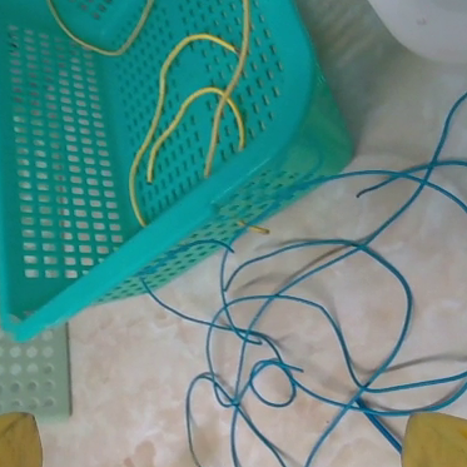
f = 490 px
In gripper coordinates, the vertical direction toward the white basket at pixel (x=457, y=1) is up.
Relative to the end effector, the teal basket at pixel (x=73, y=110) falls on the left.
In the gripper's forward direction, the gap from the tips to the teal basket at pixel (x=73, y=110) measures 371 millimeters.
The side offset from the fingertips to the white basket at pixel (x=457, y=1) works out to 71 millimeters right.
